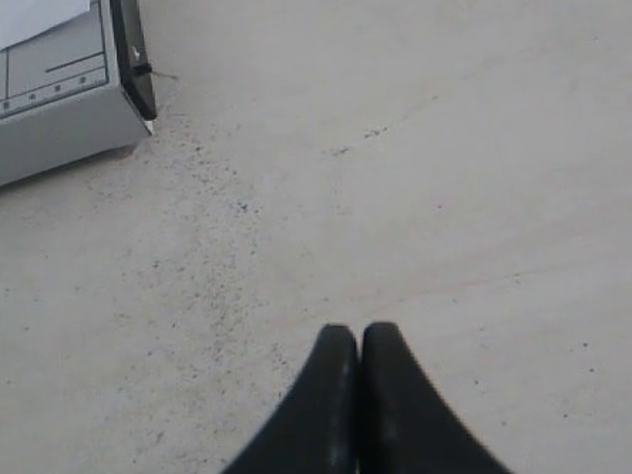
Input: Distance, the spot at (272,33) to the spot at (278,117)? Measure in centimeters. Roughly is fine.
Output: 5
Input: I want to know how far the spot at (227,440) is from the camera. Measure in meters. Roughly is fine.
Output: 0.23
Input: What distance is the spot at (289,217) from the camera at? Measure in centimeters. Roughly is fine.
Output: 26
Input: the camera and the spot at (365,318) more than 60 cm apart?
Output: no
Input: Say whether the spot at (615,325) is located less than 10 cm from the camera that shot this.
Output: no
